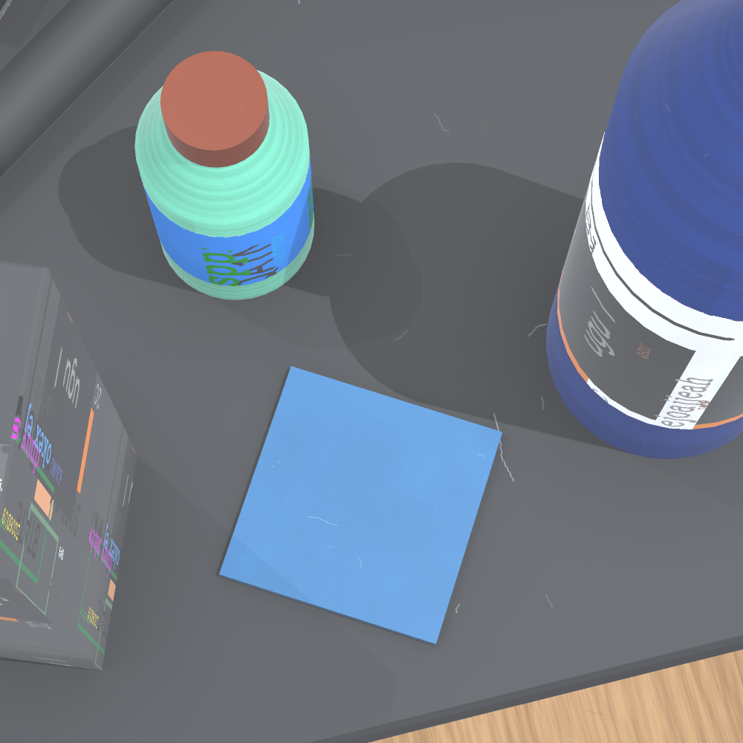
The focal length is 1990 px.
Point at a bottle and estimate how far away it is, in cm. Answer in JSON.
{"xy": [227, 176], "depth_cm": 56.9}
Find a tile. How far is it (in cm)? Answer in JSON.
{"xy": [362, 505], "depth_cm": 62.8}
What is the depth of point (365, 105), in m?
0.67
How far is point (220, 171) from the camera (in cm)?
56.7
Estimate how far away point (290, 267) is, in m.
0.64
